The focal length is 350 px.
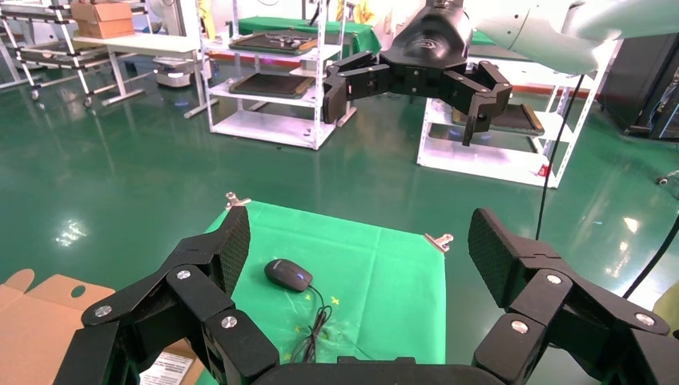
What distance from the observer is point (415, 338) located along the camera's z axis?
62.4 cm

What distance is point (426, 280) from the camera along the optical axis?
739mm

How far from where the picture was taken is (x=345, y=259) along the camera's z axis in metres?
0.78

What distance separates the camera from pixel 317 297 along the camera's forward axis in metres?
0.69

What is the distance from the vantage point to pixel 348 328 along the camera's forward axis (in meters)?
0.64

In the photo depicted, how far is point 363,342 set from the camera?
0.61 meters

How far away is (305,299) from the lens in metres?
0.68

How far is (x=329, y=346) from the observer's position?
1.980ft

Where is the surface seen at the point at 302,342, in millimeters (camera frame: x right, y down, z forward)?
(-66, 252, 602)

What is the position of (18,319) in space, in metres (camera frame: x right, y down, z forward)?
(-0.571, 0.217, 0.613)

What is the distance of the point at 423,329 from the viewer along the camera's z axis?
64.1cm
